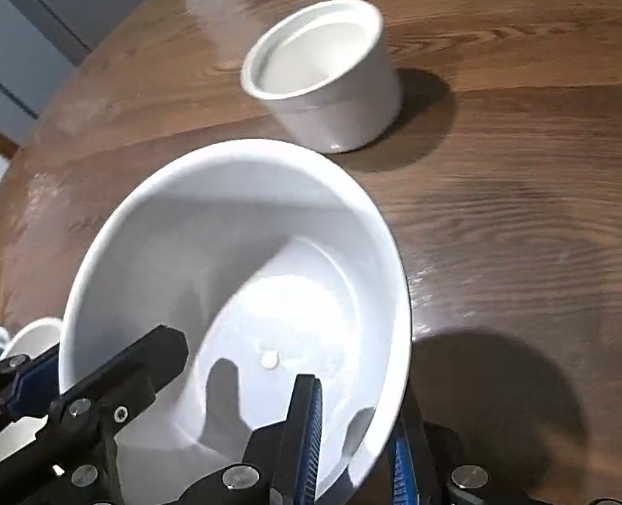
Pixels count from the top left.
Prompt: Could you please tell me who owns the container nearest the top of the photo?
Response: I'm afraid I can't tell from the photo who owns it.

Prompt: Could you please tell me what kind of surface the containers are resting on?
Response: A brown wood-grain tabletop

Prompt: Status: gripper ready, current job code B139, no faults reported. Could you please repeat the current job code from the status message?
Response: B139

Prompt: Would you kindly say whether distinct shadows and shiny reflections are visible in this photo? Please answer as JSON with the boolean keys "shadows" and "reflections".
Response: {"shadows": true, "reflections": true}

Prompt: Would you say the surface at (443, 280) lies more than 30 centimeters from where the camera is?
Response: No

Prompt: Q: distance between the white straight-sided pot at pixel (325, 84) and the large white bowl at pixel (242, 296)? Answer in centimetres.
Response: 10.8

